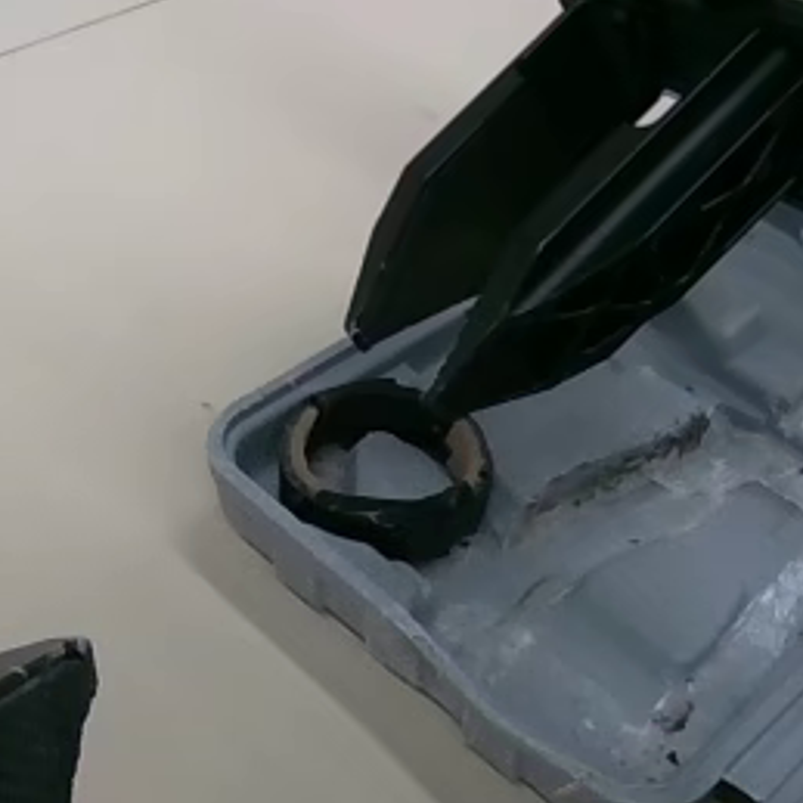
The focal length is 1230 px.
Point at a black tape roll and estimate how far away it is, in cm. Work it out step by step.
Pixel: (423, 528)
Edges: (290, 427), (485, 507)
Apparent span = sqrt((485 - 290)^2 + (507 - 427)^2) = 211 px
True span ≈ 4.3 cm
Depth = focal length * true span / apparent span = 1230 * 4.3 / 211 = 25.1 cm
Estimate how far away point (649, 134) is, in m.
0.184
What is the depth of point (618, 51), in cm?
21.1
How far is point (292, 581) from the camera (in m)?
0.244
